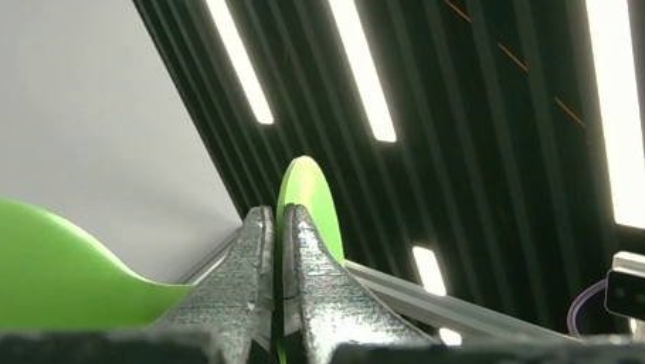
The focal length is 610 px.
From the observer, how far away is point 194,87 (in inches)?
122.91

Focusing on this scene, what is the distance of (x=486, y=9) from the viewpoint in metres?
1.859

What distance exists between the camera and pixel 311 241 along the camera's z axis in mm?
113

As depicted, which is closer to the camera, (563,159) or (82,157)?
(82,157)

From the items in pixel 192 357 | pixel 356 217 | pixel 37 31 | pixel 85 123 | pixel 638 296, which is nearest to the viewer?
pixel 192 357

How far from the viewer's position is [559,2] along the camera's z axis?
177.1cm

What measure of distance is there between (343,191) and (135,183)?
1.972m

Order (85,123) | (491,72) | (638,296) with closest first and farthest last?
(638,296)
(85,123)
(491,72)

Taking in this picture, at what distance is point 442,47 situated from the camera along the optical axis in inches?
79.49

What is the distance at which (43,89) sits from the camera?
2.515 feet

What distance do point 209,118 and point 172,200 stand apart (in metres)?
2.337

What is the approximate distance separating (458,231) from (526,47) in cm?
87.5

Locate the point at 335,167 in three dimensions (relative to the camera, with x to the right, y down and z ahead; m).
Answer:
(0.051, -0.067, 2.747)

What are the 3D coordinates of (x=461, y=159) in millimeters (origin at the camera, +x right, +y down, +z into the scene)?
(512, -88, 2308)

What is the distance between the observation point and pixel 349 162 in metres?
2.681

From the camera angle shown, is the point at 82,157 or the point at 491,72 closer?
the point at 82,157

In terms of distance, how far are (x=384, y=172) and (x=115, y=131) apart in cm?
180.0

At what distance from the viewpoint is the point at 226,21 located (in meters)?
2.608

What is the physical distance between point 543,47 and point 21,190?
1.507 meters

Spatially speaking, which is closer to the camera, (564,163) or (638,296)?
(638,296)

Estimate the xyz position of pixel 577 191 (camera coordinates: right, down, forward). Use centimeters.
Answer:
(82.6, 2.9, 203.9)

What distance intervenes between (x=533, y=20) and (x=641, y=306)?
134.9cm

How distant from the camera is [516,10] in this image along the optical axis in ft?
5.806
